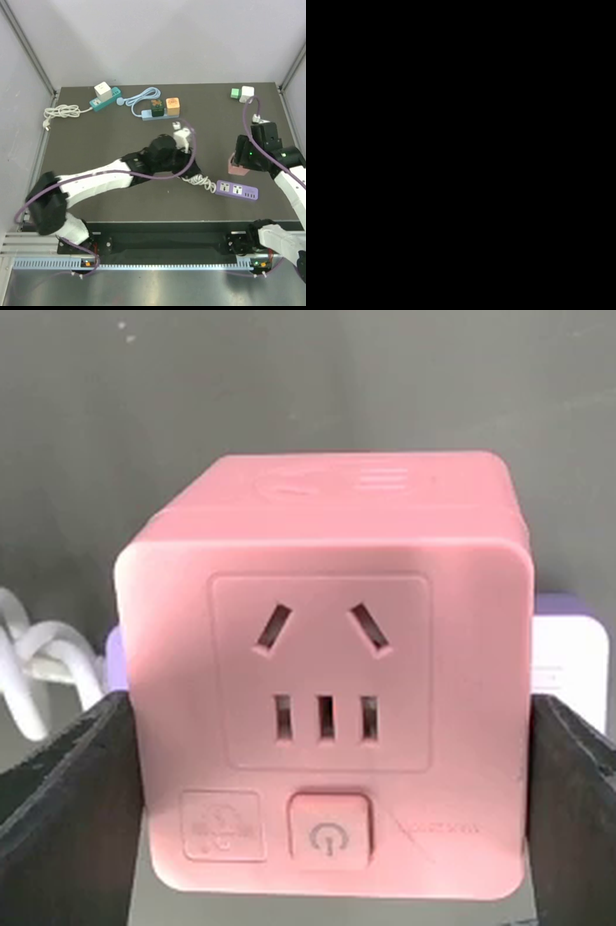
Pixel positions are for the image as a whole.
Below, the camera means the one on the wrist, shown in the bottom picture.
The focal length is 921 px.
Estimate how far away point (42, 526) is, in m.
0.323
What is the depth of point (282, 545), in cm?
12.8
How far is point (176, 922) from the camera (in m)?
0.351
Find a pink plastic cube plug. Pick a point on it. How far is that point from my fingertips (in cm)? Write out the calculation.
Where the fingertips would meet: at (337, 712), depth ≈ 14.9 cm
Pink plastic cube plug: at (327, 674), depth ≈ 13.0 cm
Forward = object depth − fingertip depth = 13.0 − 14.9 = -1.9 cm
Right of the fingertips ≈ -0.1 cm
Down from the fingertips ≈ -0.8 cm
Distance = √(forward² + right² + down²) = √((-1.9)² + (-0.1)² + (-0.8)²) = 2.1 cm
